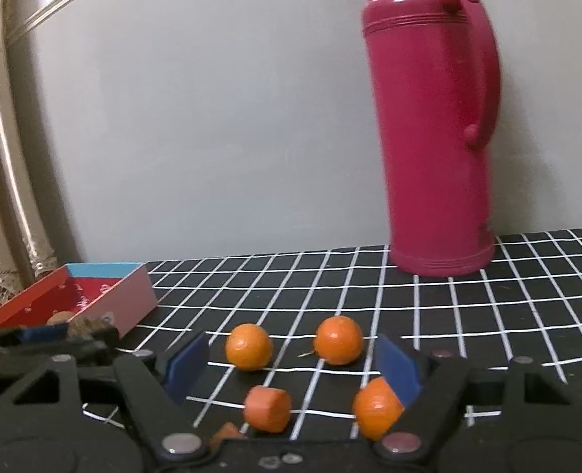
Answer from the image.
Operator: What is the direct line distance between the surface at [277, 332] and the surface at [367, 94]? Measure in metres. A rough figure will do. Just the number.
Robot: 0.32
Operator: Give the depth of the surface at [207, 261] relative to the camera. Measure in metres. A rough figure will do. Just the number.
Robot: 0.56
Operator: How far off is the surface at [367, 94] from whoever took this picture? Measure in metres. A rough figure will do. Just the number.
Robot: 0.46
Operator: Could you estimate how far the surface at [277, 332] is from the camera? Measure in metres. A rough figure will do. Just the number.
Robot: 0.35
Operator: Which is the far one, the surface at [38, 467] or the surface at [575, 306]?
Robot: surface at [575, 306]
Operator: Judge whether the surface at [301, 409] lies more than 0.4 metres away from the camera.
Robot: No.
Operator: Compute the depth of the surface at [466, 321] in camera coordinates. Measure in metres. A rough figure will do. Just the number.
Robot: 0.30
